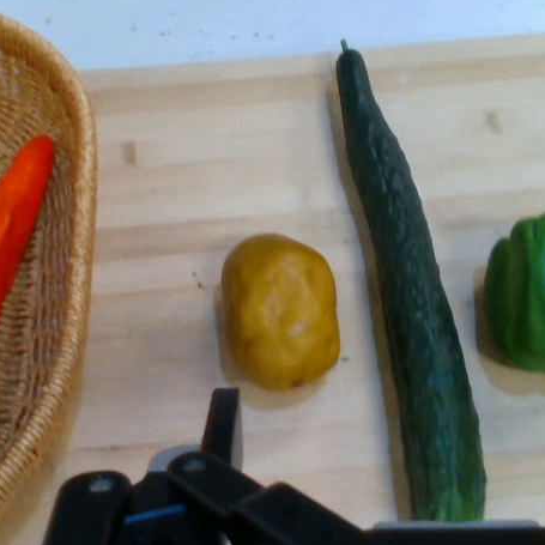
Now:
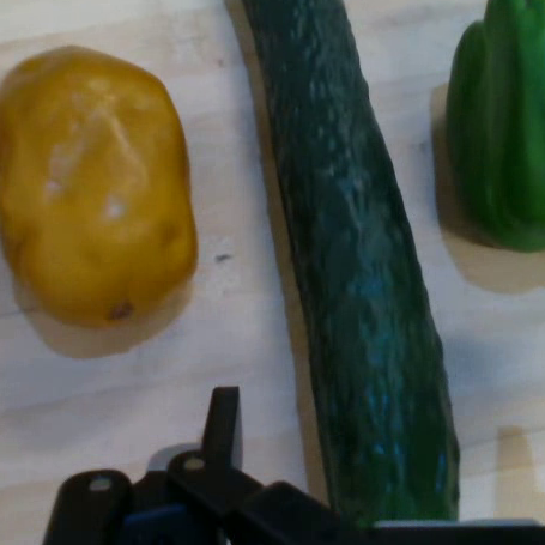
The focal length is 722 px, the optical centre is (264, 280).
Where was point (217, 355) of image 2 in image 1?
[341, 416]
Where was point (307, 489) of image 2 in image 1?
[394, 500]
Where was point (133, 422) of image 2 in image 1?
[292, 451]
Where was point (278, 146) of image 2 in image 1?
[385, 297]
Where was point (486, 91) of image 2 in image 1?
[508, 279]
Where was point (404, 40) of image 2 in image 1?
[458, 237]
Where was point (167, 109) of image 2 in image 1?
[329, 273]
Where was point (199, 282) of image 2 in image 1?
[331, 372]
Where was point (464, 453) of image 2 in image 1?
[488, 487]
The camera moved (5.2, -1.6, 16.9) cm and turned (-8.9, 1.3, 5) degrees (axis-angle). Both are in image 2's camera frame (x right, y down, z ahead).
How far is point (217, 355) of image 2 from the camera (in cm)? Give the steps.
In image 1: (341, 416)
Lens distortion: small
Without the rotation = (341, 416) rotated by (8.9, -1.3, -5) degrees = (330, 296)
Shift in x = 330 - 217 = 113 px
Pixels from centre = 330 - 264 = 66 px
Depth = (focal length * move right - pixels from centre * move ahead) / shift = (722 * 5.2 - 66 * 16.9) / 113 = (3754.4 - 1115.4) / 113 = 2639 / 113 = 23.4 cm
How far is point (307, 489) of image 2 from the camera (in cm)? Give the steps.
In image 1: (394, 500)
Lens distortion: small
Without the rotation = (394, 500) rotated by (8.9, -1.3, -5) degrees = (386, 371)
Shift in y = 371 - 489 = -118 px
Pixels from centre = 371 - 280 = 91 px
Depth = (focal length * move down - pixels from centre * move ahead) / shift = (722 * (-1.6) - 91 * 16.9) / (-118) = (-1155.2 - 1537.9) / (-118) = -2693.1 / (-118) = 22.8 cm
